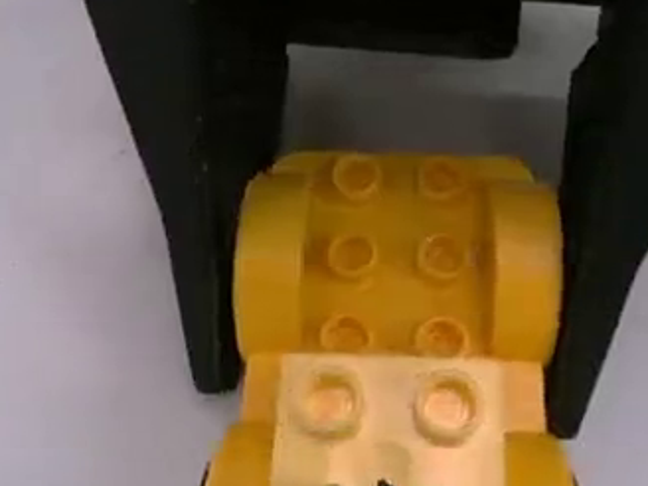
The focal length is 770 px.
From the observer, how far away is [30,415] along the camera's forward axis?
15.3cm

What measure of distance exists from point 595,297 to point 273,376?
5.6 centimetres

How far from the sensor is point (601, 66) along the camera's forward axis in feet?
0.424

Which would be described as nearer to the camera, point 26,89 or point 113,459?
point 113,459

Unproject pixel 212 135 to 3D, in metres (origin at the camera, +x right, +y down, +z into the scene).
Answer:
(-0.018, -0.017, 0.128)

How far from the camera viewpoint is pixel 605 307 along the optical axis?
0.403ft

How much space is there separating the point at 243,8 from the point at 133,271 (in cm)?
6.1

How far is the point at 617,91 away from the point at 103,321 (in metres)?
0.108

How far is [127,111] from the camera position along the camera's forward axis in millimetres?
126

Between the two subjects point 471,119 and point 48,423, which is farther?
point 471,119

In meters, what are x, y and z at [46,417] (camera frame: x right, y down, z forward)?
(-0.054, 0.034, 0.153)

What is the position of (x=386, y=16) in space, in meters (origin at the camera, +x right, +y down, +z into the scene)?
(0.013, -0.046, 0.158)

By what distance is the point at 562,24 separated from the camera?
0.629ft

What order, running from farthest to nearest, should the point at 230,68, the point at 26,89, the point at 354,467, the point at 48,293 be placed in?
the point at 26,89, the point at 48,293, the point at 230,68, the point at 354,467

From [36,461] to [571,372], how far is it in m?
0.101

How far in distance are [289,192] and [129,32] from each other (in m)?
0.038

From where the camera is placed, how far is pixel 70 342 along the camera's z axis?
160mm

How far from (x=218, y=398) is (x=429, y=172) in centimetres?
6.0

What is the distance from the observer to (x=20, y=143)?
184mm

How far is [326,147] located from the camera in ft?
0.586

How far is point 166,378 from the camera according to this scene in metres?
0.155

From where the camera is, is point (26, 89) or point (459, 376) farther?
point (26, 89)

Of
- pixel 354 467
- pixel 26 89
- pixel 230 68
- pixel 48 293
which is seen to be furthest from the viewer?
pixel 26 89
